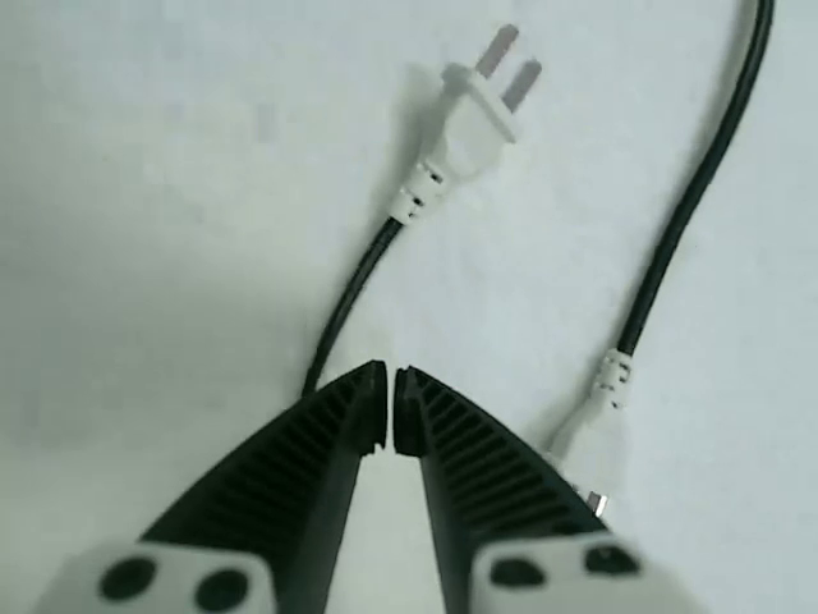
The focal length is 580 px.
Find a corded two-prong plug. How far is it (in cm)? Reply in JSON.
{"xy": [469, 127], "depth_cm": 14.8}
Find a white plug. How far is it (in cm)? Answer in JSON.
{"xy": [586, 450], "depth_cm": 16.0}
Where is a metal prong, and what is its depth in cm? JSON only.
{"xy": [506, 35], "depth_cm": 15.8}
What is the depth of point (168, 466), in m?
0.154
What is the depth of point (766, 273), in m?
0.173
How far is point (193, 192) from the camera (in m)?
0.152
